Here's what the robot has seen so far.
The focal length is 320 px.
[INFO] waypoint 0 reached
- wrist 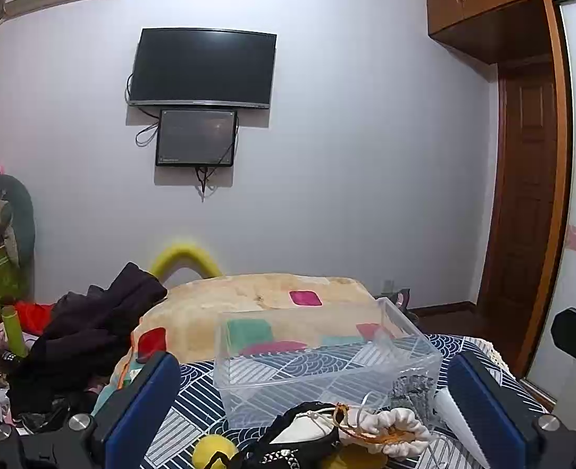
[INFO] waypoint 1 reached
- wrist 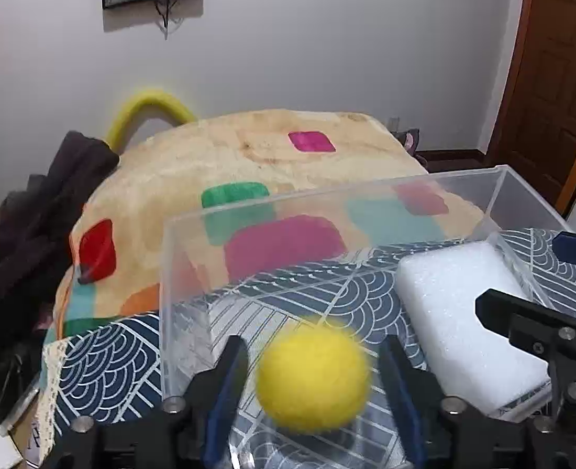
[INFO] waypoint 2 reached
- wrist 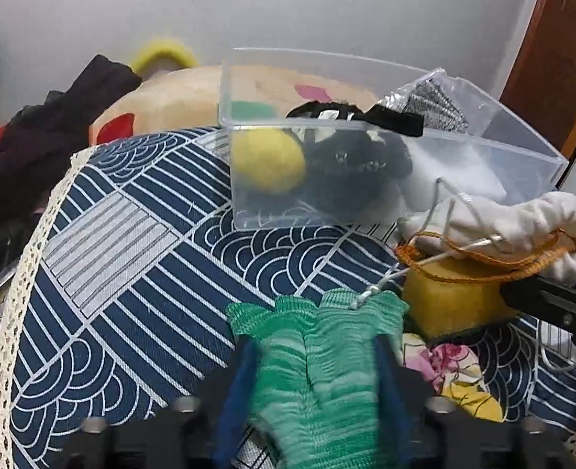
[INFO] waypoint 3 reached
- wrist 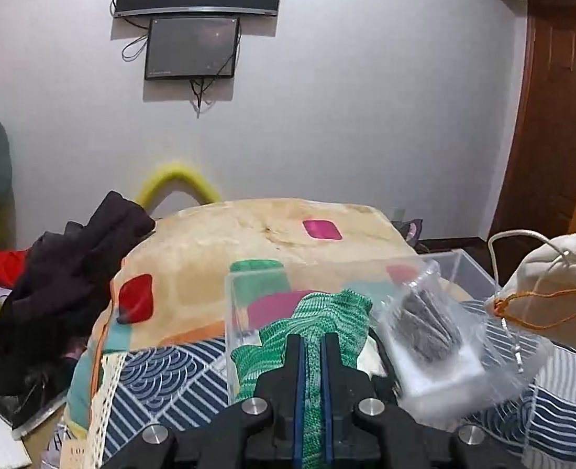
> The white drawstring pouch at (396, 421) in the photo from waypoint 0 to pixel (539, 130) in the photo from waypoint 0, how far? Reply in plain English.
Around 2300 mm.
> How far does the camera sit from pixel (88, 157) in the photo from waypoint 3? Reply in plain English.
The depth is 1289 mm.
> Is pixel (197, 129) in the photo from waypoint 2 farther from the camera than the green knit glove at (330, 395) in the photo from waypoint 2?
yep
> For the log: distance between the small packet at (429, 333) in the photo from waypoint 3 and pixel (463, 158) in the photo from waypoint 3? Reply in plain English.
Somewhere around 2043 mm.
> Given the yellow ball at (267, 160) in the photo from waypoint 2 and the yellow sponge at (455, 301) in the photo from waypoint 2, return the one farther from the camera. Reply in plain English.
The farther one is the yellow ball.
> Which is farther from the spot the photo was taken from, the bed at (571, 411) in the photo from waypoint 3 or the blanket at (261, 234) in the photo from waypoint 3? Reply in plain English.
I think the blanket.
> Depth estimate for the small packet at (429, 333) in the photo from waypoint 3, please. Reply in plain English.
It's roughly 234 mm from the lens.
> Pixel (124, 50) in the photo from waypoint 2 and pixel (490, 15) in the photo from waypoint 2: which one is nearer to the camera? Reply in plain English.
That would be pixel (124, 50) in the photo from waypoint 2.
